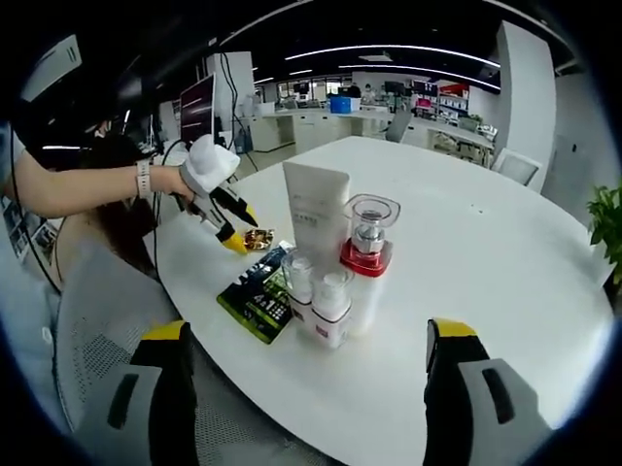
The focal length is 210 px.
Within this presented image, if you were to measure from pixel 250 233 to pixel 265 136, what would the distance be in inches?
132.99

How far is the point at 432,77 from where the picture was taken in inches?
124.46

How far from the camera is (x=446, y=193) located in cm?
48.0

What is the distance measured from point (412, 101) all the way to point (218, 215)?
4.86m

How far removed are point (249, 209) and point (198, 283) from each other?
16.9 cm

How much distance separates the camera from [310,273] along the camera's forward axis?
0.510 ft

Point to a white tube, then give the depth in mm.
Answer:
(318, 206), 155 mm

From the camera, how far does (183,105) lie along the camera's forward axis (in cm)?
58.1

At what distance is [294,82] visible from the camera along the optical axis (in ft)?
14.59

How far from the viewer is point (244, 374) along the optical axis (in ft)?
0.60

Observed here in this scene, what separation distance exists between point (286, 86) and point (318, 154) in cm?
522.7

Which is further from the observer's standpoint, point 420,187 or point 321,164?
point 321,164

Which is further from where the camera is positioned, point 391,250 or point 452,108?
point 452,108

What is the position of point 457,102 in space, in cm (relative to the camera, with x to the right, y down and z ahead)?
(328.2, -289.2, 293.5)

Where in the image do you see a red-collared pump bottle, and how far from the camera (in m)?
(366, 254), 0.146 m

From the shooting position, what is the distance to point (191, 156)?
0.23 meters

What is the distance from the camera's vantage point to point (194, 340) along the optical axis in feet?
0.71

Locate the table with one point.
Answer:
[505, 252]

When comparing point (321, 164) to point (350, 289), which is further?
point (321, 164)

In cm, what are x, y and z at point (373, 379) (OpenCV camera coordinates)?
(6.9, 15.6, 16.9)
